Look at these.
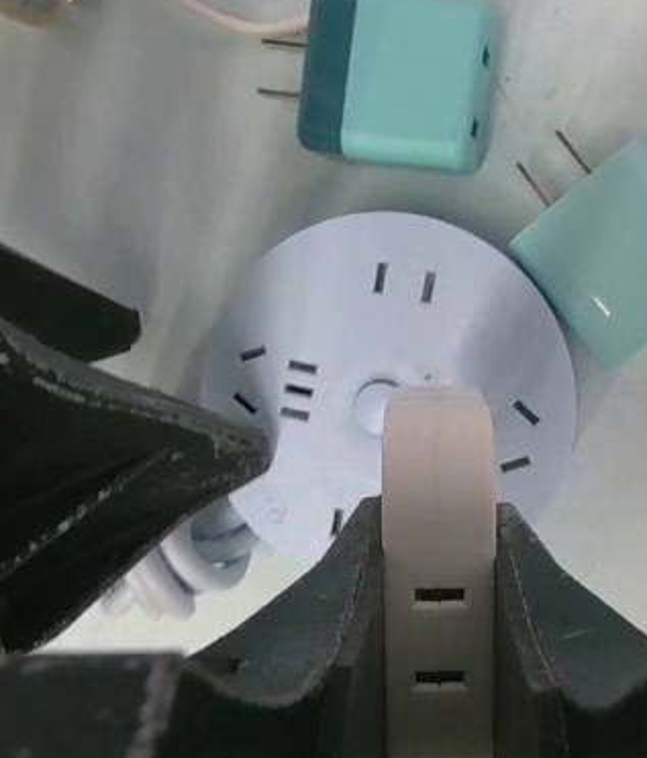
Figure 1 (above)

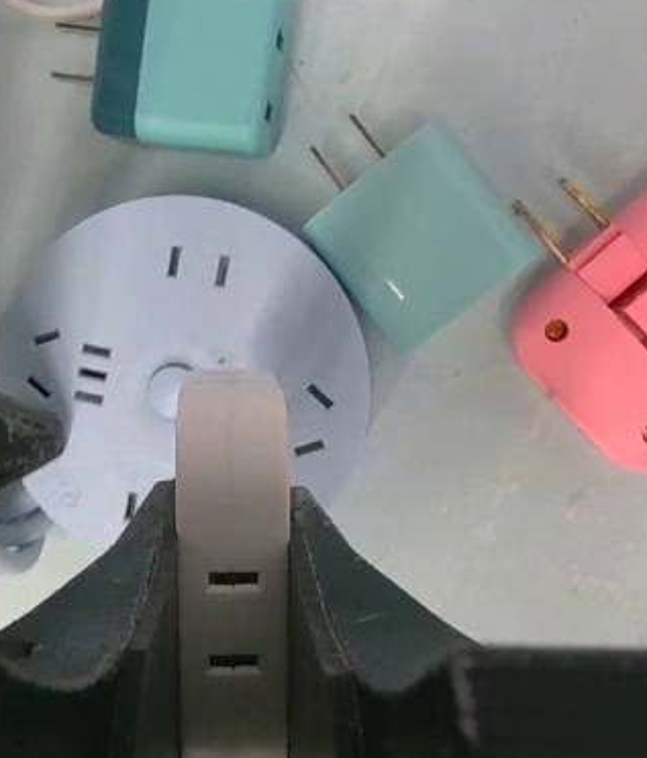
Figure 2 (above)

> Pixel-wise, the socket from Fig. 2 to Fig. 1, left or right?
right
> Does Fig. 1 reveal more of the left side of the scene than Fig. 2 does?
yes
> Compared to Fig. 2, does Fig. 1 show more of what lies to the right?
no
